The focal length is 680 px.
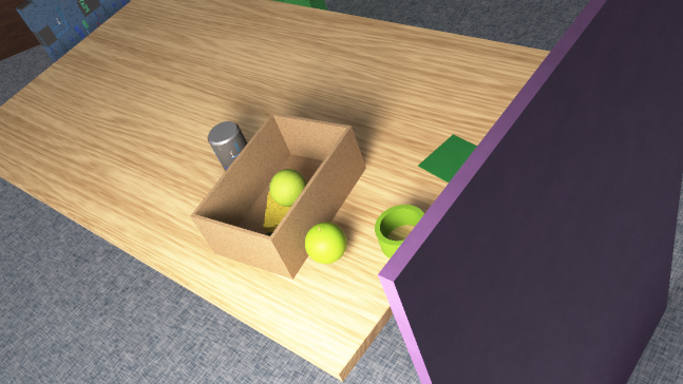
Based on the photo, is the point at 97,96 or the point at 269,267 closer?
the point at 269,267

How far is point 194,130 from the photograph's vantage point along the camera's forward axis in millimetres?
1699

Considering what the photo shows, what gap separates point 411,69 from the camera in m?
1.623

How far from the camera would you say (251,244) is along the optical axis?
4.127ft

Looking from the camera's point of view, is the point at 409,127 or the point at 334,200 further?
the point at 409,127

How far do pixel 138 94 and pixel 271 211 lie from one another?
723 mm

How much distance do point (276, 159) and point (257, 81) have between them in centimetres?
36.0

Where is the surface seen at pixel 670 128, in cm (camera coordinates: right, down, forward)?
(64.1, -12.4, 135.1)

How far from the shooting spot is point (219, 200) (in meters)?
1.357

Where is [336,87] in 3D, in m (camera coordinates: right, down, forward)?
(-0.013, -0.253, 1.657)

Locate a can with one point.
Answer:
(226,141)

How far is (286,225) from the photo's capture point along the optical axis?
1.233 metres

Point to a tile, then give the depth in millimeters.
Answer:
[448,157], 1388 millimeters

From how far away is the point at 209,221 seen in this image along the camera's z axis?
1281 millimetres

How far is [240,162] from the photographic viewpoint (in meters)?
1.389

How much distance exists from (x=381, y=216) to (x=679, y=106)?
62.4 centimetres

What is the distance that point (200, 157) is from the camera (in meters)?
1.618

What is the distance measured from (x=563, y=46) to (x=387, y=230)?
536 millimetres

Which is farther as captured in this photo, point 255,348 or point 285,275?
point 255,348
